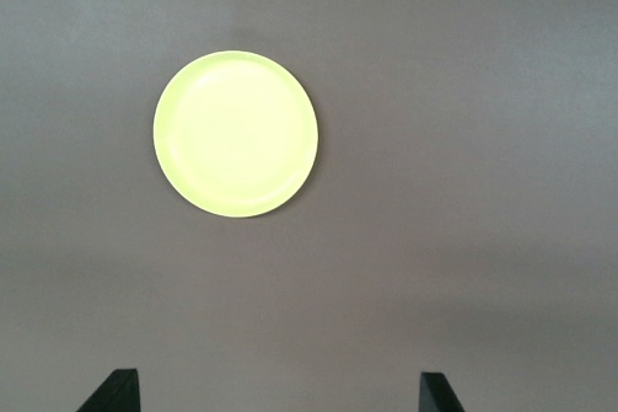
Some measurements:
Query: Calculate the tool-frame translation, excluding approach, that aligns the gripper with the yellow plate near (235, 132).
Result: Move 7.8 cm to the left and 10.5 cm up.
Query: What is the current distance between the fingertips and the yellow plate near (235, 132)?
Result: It's 41.6 cm.
